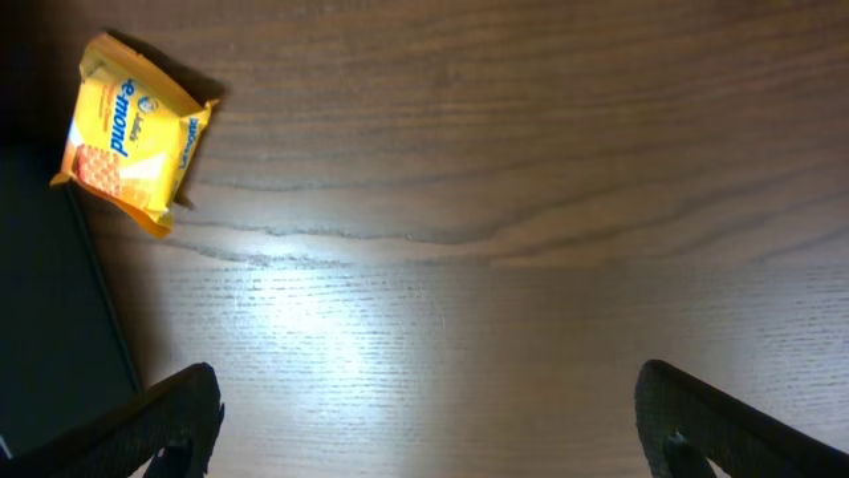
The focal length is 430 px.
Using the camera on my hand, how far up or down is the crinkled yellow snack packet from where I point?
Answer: Up: 0.038m.
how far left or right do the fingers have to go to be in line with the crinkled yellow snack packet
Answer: Left: 0.131m.
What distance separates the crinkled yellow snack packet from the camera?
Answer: ~0.198m.
